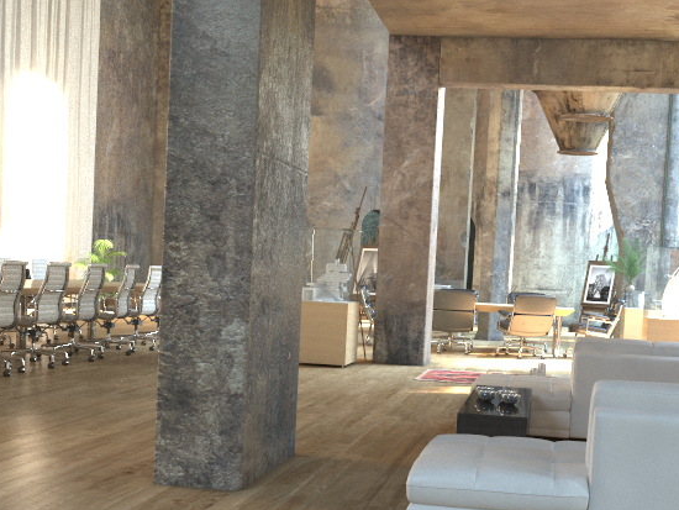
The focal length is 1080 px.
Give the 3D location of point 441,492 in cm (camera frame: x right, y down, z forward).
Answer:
(39, 90, 404)

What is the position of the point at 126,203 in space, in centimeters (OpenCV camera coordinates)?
(-503, -120, 2612)

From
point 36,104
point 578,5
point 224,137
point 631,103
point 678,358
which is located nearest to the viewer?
point 224,137

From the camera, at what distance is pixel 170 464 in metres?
5.27

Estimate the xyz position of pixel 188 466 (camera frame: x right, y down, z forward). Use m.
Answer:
(-0.74, 1.03, 5.25)

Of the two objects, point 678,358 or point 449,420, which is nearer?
point 678,358

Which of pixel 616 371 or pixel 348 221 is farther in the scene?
pixel 348 221

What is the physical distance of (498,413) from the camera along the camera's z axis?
574 cm

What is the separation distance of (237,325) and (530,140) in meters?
21.4

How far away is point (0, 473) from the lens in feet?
17.6

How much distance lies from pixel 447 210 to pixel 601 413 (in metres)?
15.8

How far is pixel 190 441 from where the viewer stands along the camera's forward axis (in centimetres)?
525

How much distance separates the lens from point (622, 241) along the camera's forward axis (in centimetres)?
1860

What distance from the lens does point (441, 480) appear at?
4.05 m

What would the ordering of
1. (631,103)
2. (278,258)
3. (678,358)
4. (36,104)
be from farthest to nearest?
(36,104)
(631,103)
(678,358)
(278,258)

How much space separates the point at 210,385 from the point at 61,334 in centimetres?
1044

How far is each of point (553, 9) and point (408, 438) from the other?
5825mm

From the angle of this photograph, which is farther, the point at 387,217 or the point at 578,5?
the point at 387,217

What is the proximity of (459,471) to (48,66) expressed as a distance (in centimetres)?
1913

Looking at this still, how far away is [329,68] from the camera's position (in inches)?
1057

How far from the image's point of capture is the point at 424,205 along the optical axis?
42.0 feet

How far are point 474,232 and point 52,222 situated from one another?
10183 millimetres

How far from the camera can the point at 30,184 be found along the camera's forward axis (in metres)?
21.0
